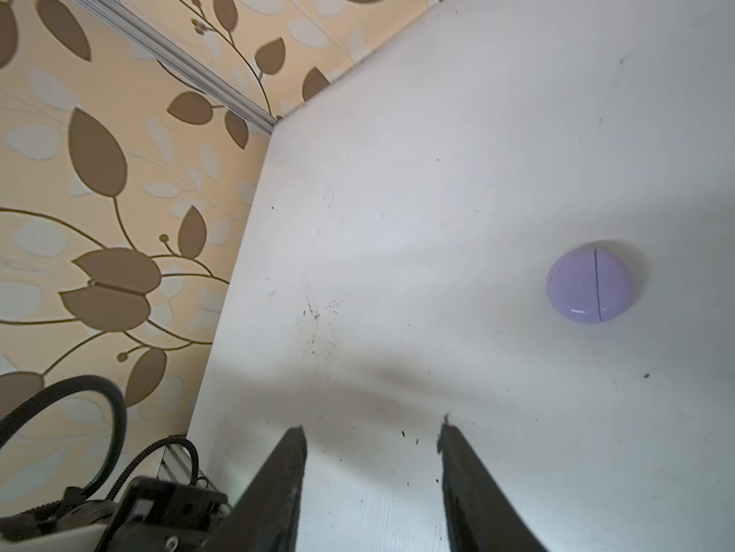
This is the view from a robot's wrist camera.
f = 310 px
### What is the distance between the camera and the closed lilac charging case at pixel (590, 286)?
8.0 inches

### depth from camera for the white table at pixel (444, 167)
13.7 inches

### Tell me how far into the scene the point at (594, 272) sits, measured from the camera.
8.0 inches

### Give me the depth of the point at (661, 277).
7.7 inches

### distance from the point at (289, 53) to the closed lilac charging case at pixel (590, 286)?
26.3 inches

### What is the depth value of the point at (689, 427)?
6.8 inches

